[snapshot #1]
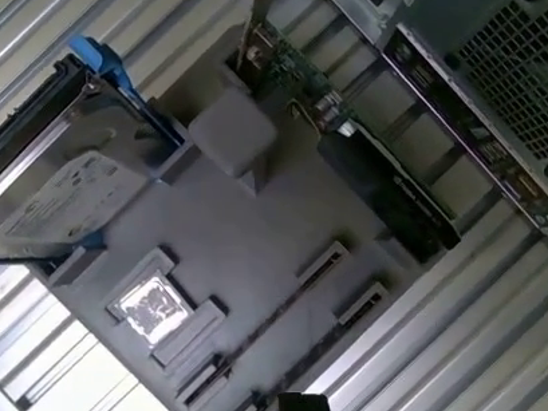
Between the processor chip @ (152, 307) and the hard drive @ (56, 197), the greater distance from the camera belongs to the processor chip.
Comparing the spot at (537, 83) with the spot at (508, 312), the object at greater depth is the spot at (508, 312).
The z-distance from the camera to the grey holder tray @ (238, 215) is 35.0 centimetres.
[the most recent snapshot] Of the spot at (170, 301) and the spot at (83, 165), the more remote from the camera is the spot at (170, 301).
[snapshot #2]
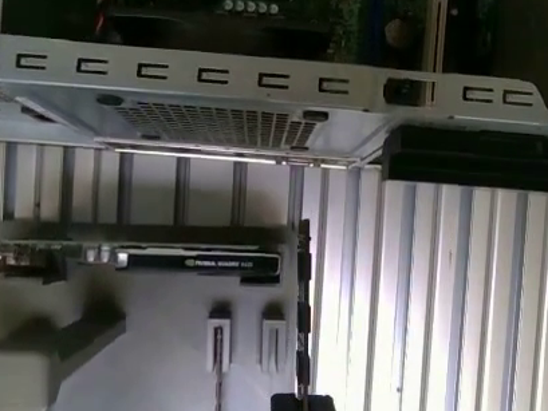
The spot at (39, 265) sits 32.2 centimetres from the camera.
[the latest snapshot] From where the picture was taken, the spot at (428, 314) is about 36.6 centimetres away.
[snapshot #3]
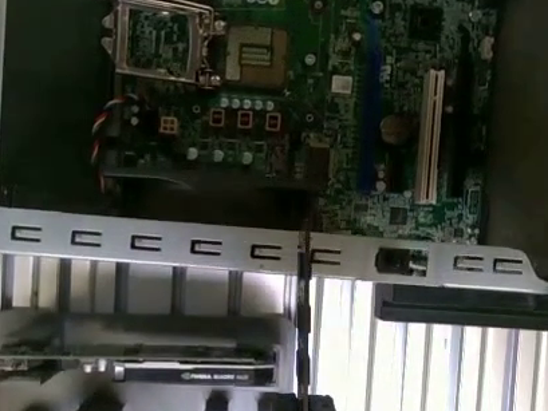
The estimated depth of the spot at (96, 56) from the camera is 32.4 centimetres.
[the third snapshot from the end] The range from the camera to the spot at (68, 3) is 36.4 centimetres.
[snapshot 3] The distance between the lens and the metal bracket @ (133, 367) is 28.0 centimetres.
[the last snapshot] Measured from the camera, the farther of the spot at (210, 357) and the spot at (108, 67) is the spot at (108, 67).
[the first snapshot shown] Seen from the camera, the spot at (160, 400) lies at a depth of 34.3 centimetres.
